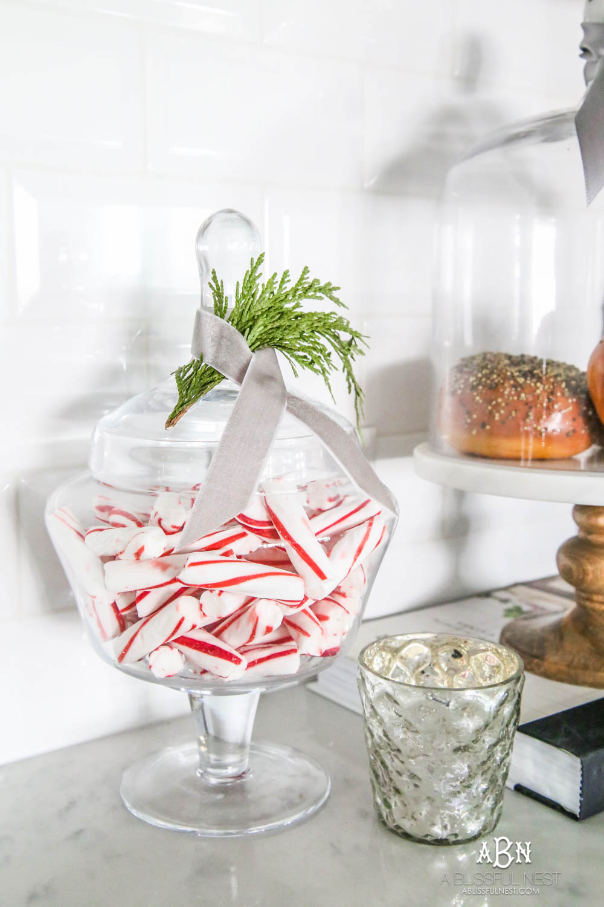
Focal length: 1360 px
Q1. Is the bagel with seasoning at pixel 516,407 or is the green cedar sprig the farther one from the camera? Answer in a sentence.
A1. Between the bagel with seasoning at pixel 516,407 and the green cedar sprig, the one lying at greater depth is the bagel with seasoning.

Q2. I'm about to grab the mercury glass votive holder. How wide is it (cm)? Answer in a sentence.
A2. From the image, the width of the mercury glass votive holder is estimated at 7.1cm.

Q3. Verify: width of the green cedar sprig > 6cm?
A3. yes

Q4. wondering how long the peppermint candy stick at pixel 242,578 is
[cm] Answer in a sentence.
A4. The true length of the peppermint candy stick at pixel 242,578, not its pixel size, is 5.5cm.

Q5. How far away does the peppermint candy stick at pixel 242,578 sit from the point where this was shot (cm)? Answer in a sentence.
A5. The distance between the lens and the peppermint candy stick at pixel 242,578 is 61.7cm.

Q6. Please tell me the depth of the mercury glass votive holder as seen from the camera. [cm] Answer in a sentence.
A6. The estimated depth of the mercury glass votive holder from the camera is 63.6cm.

